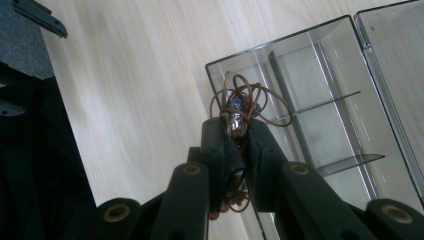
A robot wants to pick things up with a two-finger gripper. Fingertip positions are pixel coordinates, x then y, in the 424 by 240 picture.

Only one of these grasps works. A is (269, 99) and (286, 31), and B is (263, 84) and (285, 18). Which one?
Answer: B

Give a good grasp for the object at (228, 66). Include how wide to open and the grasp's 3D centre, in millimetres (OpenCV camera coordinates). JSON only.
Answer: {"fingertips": [[309, 58], [318, 17]], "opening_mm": 41, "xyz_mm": [99, -79, 206]}

